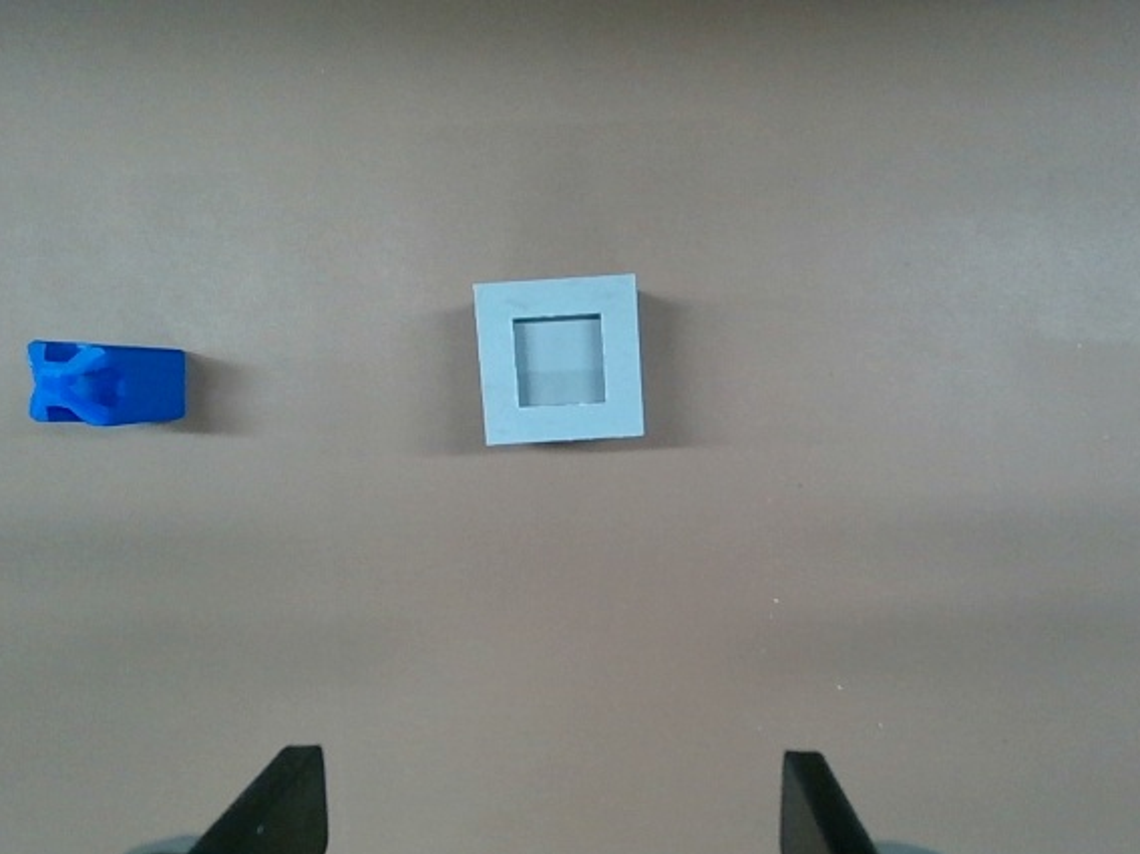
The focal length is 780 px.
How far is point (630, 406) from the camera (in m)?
0.444
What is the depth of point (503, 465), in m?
0.518
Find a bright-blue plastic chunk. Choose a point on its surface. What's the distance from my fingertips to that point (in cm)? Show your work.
Where the fingertips would meet: pixel (567, 749), depth ≈ 15.5 cm
Bright-blue plastic chunk: pixel (87, 382), depth ≈ 43.4 cm
Forward = object depth − fingertip depth = 43.4 − 15.5 = 27.9 cm
Right of the fingertips ≈ -28.9 cm
Down from the fingertips ≈ -11.0 cm
Distance = √(forward² + right² + down²) = √(27.9² + (-28.9)² + (-11.0)²) = 41.6 cm
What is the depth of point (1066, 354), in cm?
51.3
